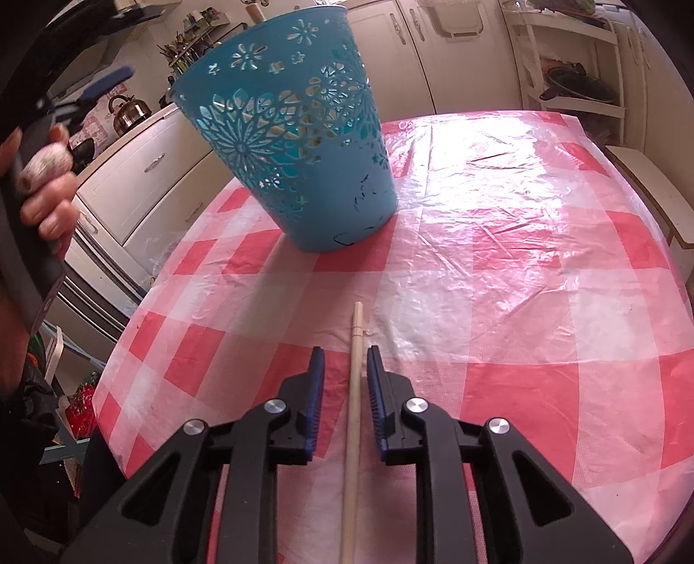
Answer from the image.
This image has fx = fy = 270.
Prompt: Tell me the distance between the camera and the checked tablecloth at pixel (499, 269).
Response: 0.131 metres

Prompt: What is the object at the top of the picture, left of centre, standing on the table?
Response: It is a blue basket or bin with flower-shaped cut-outs.

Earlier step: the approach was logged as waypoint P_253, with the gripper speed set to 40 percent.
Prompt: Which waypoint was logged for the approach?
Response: P_253

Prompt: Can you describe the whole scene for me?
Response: A black two-fingered gripper is held over a kitchen table with a red and white checked cover, and a thin pale stick lies between its fingers. A blue container with a cut-out flower pattern stands further back on the table. Behind it are white cupboards and drawers, a kettle and some shelves, and a hand holding something dark shows at the left.

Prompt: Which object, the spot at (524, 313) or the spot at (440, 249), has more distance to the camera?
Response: The spot at (440, 249)

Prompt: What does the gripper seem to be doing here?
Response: Picking up a thin stick

